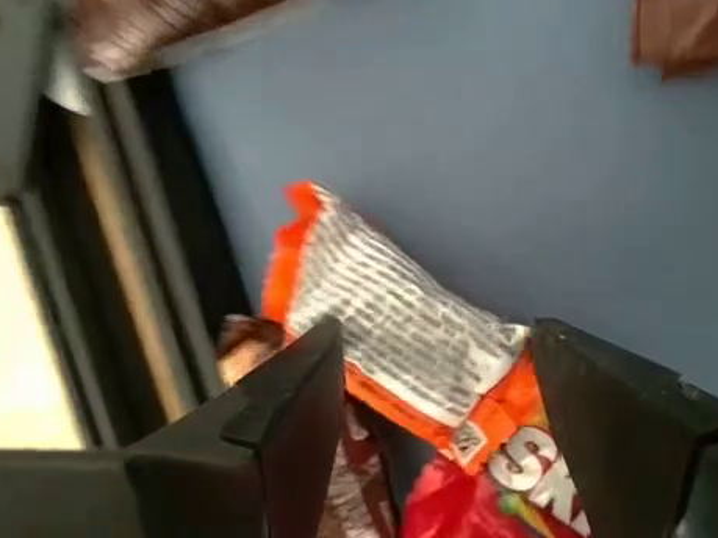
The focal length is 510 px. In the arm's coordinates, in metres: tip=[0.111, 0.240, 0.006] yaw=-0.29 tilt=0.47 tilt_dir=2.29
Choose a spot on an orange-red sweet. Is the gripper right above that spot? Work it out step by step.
Orange-red sweet: pixel (354, 288)
Spot straight below the gripper: (436, 349)
Error right in the image ≈ -0.016 m
Error up in the image ≈ 0.014 m
Image right, in the arm's axes = (cos(yaw), sin(yaw)) = (cos(-0.29), sin(-0.29)) = (0.958, -0.286)
Image up, in the arm's axes = (-sin(yaw), cos(yaw)) = (0.286, 0.958)
Move = error right * image right + error up * image up = -0.016 * (0.958, -0.286) + 0.014 * (0.286, 0.958) = (-0.011, 0.018) m
Target = tip + move = (0.111, 0.240) + (-0.011, 0.018) = (0.100, 0.258) m
Length of the move = sqrt((-0.011)^2 + 0.018^2) = 0.021 m
Lined up (within 0.02 m)? 0.021 >= 0.02, so no
